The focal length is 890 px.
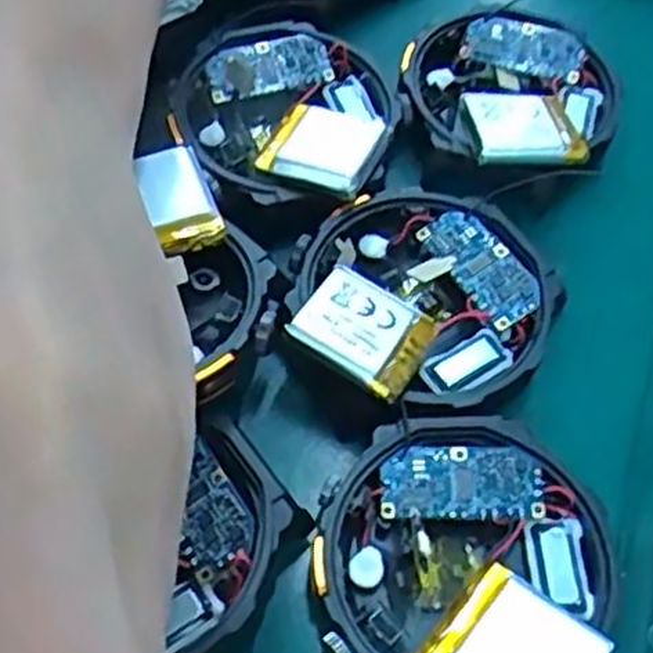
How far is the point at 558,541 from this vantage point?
15.1cm

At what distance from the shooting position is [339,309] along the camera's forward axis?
0.162 metres

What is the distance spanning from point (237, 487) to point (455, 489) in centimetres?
3.7

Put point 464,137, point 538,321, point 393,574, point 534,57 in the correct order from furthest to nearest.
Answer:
1. point 534,57
2. point 464,137
3. point 538,321
4. point 393,574

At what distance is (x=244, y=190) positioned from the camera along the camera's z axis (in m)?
0.183

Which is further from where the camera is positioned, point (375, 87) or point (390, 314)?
point (375, 87)

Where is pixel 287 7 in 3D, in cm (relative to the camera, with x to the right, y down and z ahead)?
(-0.9, -7.5, 21.3)

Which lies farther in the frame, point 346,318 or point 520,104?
point 520,104

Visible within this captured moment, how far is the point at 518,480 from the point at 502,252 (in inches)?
1.88

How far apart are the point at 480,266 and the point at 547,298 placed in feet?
0.048

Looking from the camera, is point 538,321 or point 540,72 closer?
point 538,321

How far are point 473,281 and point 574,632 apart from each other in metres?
0.069

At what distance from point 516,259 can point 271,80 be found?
0.071m

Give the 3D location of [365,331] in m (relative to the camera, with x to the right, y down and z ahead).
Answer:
(0.007, 0.001, 0.160)

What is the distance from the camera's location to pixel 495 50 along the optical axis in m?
0.213

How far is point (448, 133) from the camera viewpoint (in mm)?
194

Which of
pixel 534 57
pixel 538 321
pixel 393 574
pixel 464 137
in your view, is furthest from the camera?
pixel 534 57

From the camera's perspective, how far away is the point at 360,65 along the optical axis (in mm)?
204

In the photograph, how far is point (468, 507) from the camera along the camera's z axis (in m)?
0.152

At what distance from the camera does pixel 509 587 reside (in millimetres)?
143

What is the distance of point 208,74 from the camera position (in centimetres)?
20.1

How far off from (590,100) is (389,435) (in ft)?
0.330

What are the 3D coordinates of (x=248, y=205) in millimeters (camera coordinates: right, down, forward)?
(-16, -24, 181)
